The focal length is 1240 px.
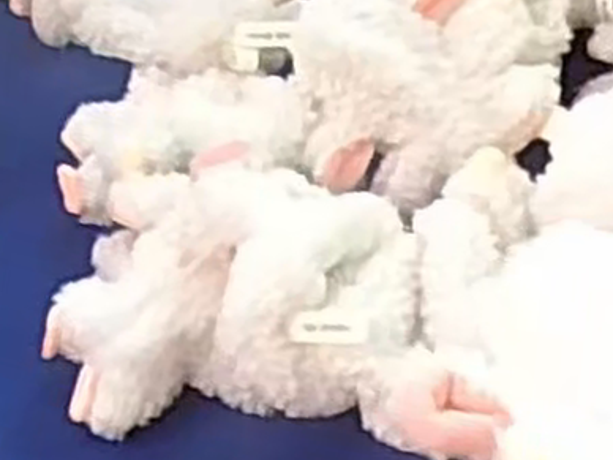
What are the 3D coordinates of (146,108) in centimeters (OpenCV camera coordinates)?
(-7.3, -5.5, 56.8)

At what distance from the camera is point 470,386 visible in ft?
1.069

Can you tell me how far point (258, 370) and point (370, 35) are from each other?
0.532ft

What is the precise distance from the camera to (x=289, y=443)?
0.483 metres

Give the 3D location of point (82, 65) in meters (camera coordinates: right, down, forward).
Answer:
(-0.116, -0.085, 0.643)

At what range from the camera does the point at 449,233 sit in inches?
18.49

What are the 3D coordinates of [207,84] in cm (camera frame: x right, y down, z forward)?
(-4.6, -6.7, 57.5)

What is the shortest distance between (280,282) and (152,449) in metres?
0.094

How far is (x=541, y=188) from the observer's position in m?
0.488

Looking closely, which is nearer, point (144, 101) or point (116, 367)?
point (116, 367)

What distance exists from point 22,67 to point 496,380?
0.386 metres

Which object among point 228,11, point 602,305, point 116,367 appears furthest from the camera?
point 228,11

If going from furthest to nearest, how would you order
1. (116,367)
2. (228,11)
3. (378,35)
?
(228,11), (378,35), (116,367)

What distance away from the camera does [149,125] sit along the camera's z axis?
55.1 centimetres

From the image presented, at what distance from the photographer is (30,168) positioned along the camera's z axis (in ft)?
1.910

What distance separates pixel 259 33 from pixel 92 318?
15.3 centimetres

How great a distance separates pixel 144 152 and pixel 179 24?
88 millimetres

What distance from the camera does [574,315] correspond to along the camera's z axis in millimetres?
342

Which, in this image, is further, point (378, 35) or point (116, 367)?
point (378, 35)

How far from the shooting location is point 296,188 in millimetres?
480

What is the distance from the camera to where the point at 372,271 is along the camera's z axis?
0.467 meters

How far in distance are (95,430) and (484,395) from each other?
198 mm

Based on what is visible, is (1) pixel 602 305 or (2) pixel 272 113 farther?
(2) pixel 272 113
